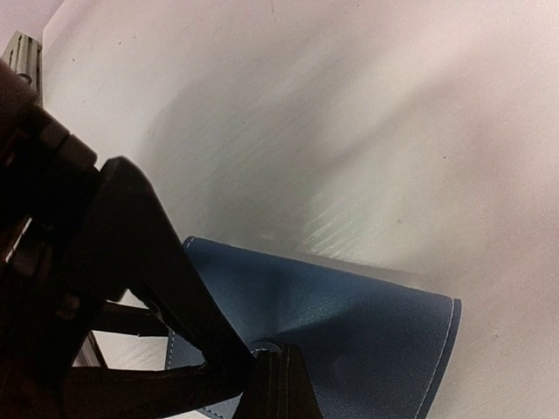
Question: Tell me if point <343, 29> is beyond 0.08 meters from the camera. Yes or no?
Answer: Yes.

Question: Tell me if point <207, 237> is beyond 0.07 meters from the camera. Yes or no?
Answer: Yes.

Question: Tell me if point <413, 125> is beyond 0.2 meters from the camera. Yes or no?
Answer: No.

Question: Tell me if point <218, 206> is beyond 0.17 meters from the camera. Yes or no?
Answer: No.

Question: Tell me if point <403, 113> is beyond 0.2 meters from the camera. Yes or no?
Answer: No.

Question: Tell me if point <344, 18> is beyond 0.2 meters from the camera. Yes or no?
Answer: No.

